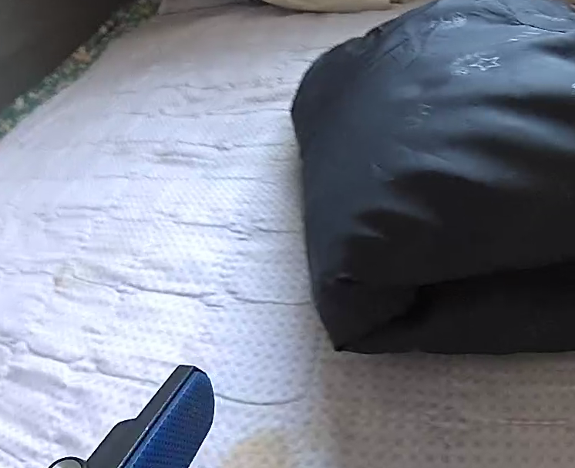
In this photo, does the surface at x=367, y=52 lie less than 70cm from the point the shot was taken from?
yes

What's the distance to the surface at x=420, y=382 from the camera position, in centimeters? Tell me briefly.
From the lens, the surface at x=420, y=382 is about 23.2cm away.

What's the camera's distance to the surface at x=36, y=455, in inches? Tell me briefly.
From the lens, the surface at x=36, y=455 is about 9.1in away.

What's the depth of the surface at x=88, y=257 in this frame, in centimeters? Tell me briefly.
The surface at x=88, y=257 lies at roughly 37.3cm from the camera.

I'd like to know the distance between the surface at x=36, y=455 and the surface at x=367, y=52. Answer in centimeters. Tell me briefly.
The estimated distance from the surface at x=367, y=52 to the surface at x=36, y=455 is 34.7cm.

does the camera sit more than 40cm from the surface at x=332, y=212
no

